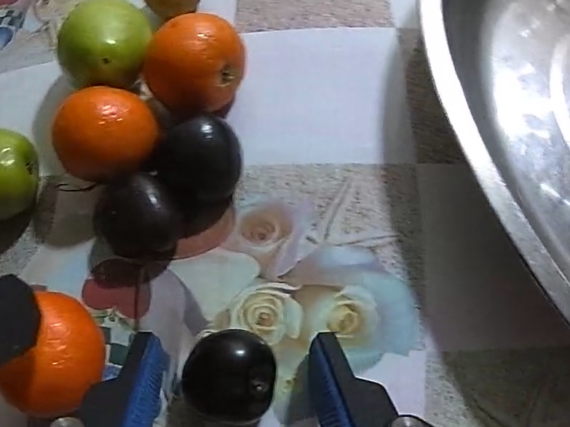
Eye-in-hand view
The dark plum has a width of 2.6 centimetres.
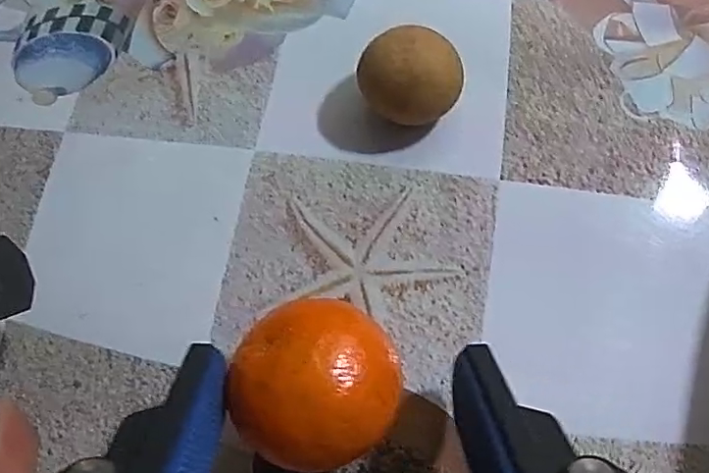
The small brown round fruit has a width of 2.7 centimetres.
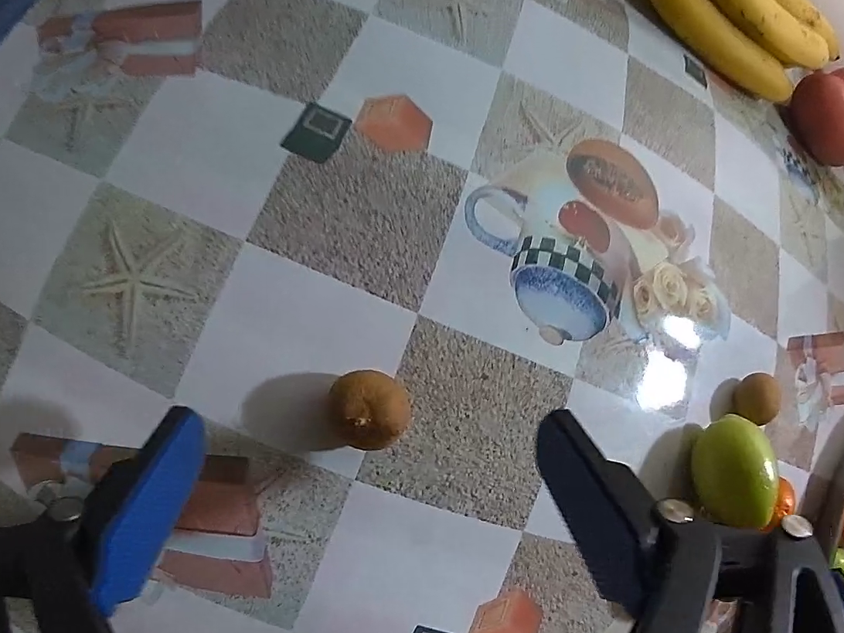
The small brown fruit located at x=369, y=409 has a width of 2.5 centimetres.
